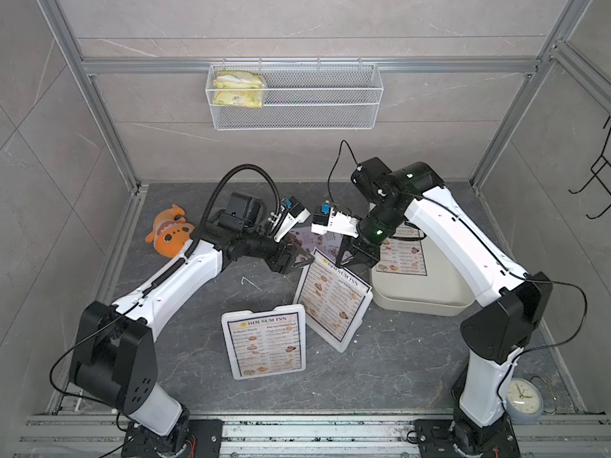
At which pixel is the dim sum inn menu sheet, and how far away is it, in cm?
(270, 344), 76.9 cm
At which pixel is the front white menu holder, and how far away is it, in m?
(264, 343), 0.768 m
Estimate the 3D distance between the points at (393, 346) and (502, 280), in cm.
46.0
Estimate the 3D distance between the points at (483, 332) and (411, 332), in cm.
42.5
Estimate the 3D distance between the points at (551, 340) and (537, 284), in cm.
62.7
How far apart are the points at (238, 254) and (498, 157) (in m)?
0.96
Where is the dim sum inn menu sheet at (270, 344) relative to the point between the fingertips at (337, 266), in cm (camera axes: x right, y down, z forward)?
-14.0, 16.8, 0.8
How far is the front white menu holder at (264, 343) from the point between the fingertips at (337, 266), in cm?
22.6
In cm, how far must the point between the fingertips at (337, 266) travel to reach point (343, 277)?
3.0
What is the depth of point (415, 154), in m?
1.19
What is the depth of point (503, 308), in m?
0.46
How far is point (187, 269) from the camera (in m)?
0.54
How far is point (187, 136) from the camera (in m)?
1.13
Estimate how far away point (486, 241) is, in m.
0.52
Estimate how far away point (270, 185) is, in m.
0.71
